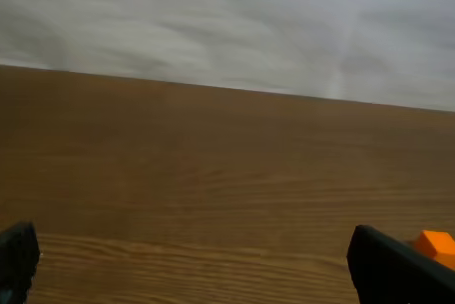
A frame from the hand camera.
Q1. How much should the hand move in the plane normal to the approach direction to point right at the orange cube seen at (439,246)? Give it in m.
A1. right 0.22 m, down 0.16 m

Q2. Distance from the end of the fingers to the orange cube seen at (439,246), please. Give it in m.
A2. 0.32 m

